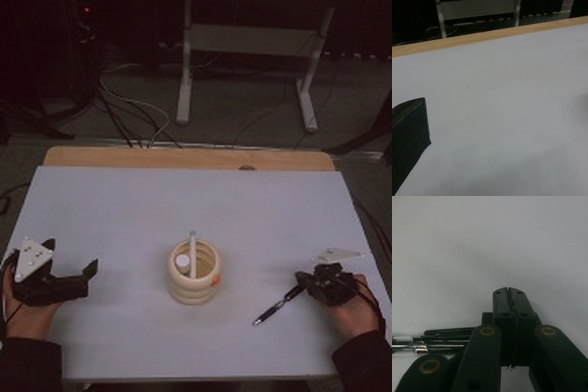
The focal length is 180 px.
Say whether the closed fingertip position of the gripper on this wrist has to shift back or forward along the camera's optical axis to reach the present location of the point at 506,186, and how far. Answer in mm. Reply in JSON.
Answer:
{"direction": "forward", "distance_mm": 58}

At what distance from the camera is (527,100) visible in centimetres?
26.1

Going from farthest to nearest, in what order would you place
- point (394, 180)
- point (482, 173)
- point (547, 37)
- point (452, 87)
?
point (547, 37) → point (452, 87) → point (482, 173) → point (394, 180)

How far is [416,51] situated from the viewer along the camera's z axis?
1.345 feet

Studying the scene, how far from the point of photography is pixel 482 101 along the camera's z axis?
260 mm

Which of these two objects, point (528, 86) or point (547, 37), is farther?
point (547, 37)

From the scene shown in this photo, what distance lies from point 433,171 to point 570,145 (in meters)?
0.154

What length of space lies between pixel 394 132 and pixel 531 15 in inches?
99.90

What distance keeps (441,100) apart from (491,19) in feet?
6.721

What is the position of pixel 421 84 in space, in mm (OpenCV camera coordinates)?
(-111, -22, 293)

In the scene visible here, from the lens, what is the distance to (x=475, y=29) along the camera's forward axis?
198.9 centimetres

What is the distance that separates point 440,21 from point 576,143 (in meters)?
1.614

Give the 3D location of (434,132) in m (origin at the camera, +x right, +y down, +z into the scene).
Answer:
(-0.067, 0.043, 0.220)

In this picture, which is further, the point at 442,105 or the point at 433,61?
the point at 433,61

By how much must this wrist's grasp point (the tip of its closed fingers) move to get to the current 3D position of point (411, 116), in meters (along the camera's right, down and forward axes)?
(-0.049, 0.000, -0.035)

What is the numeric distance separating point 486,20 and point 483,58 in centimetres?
190.9

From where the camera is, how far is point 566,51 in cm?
37.7

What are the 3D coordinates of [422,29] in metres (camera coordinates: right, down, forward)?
(-0.581, -0.598, 1.558)

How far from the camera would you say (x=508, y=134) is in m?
0.217

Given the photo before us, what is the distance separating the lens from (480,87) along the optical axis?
11.27 inches

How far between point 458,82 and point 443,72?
4.2 cm

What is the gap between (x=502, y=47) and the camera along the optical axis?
1.272 ft

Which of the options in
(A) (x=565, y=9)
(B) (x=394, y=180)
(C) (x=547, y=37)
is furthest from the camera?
(A) (x=565, y=9)

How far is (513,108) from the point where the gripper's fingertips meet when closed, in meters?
0.138

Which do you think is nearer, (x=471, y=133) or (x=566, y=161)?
(x=566, y=161)

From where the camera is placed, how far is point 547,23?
0.554 m

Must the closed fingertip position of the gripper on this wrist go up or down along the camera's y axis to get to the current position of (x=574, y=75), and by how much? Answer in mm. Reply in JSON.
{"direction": "up", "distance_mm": 48}
